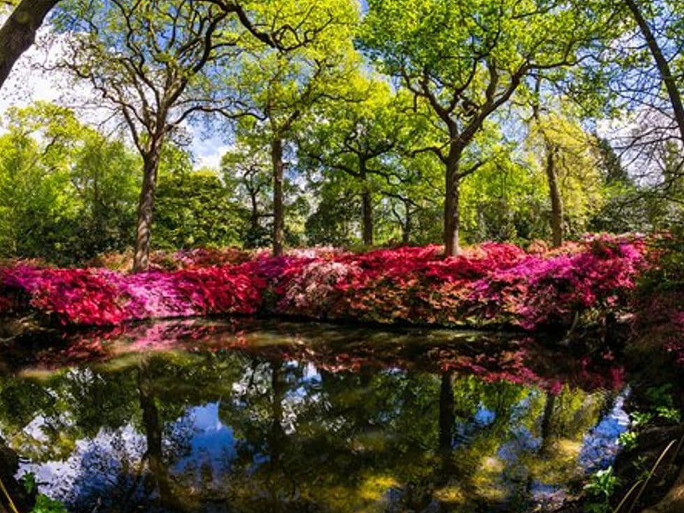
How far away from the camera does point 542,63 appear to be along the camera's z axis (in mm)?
11748

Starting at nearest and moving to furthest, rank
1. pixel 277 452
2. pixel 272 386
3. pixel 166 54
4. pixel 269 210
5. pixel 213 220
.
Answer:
pixel 277 452
pixel 272 386
pixel 166 54
pixel 213 220
pixel 269 210

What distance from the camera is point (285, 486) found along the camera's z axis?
3.95m

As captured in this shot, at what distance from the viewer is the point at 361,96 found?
65.0 ft

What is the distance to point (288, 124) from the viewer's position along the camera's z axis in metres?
15.9

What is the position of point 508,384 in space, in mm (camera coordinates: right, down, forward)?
(2246, 1721, 6755)

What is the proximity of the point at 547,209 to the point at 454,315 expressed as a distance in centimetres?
1390

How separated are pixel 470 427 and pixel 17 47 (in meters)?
5.28

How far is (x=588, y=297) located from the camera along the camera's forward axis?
29.3 feet

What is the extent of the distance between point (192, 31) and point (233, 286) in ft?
24.9

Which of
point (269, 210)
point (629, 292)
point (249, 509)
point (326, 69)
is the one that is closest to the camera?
point (249, 509)

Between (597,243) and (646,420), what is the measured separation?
5.45 meters

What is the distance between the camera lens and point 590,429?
4976 millimetres

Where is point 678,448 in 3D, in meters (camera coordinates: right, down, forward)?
(2.07, 1.18, 3.13)

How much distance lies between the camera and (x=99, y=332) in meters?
10.6

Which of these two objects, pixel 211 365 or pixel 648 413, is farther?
pixel 211 365

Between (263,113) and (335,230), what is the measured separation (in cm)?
1477

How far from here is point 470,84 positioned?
1431 cm

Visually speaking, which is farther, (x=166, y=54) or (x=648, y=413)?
(x=166, y=54)

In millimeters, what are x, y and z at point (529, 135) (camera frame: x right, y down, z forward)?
(6114, -3952, 16169)

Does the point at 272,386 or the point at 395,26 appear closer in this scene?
the point at 272,386

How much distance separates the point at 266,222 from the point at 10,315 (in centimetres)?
2211

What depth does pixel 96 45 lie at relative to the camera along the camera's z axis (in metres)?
13.7
